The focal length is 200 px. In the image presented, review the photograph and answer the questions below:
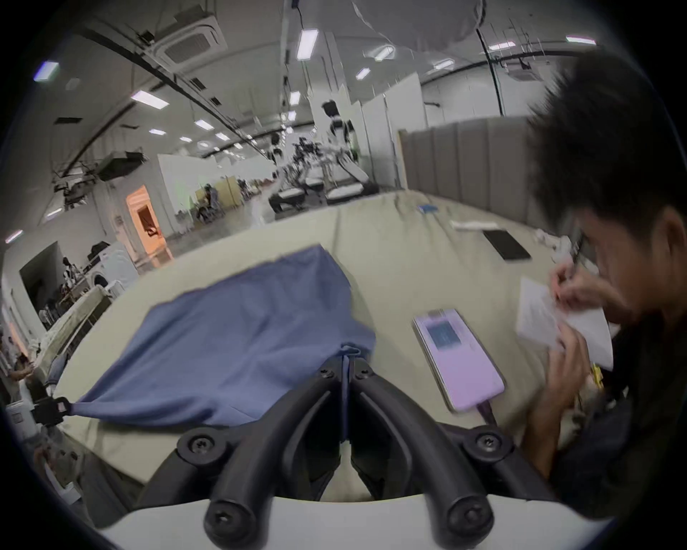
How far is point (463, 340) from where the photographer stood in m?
0.23

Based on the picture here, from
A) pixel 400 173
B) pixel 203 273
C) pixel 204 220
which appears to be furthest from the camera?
pixel 204 220

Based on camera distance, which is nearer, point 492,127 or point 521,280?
point 521,280

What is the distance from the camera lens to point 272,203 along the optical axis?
143.86 inches

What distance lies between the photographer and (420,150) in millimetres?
840

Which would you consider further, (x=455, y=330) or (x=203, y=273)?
(x=203, y=273)

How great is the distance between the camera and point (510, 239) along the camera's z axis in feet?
1.34

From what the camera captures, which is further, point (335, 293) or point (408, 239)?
point (408, 239)

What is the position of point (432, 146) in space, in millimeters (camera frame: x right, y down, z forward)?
(400, -581, 744)

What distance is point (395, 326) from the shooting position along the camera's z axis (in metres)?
0.28

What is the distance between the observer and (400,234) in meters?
0.56

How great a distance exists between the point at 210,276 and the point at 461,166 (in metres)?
0.99

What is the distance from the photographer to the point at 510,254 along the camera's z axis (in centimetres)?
36.2

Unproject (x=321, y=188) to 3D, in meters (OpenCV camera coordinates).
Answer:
(-0.557, -2.180, 4.793)

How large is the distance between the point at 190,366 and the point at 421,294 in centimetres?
40.7

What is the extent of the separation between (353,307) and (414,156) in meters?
0.96

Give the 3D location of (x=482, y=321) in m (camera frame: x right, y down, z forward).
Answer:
(0.203, 0.067, 0.247)

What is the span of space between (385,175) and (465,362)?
402.4cm

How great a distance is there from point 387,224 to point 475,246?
298mm

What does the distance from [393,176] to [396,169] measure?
18.3 centimetres

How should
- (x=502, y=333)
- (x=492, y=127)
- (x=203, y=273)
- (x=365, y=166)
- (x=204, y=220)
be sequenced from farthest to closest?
1. (x=204, y=220)
2. (x=365, y=166)
3. (x=203, y=273)
4. (x=492, y=127)
5. (x=502, y=333)

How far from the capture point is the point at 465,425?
144 mm

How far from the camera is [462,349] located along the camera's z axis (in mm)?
216
